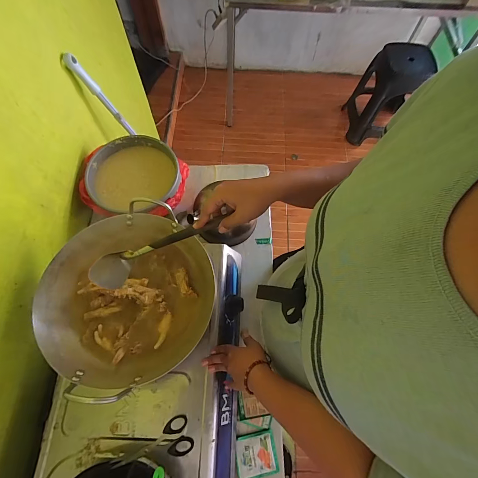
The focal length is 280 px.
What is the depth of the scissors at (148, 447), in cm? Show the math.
Edges: (112, 468), (186, 416)
Physical size across the view ≈ 17.3 cm
Apparent size = √((186 − 112)² + (468 − 416)²) = 90 px
Depth = focal length × physical size / apparent size = 280 × 17.3 / 90 = 53.8 cm
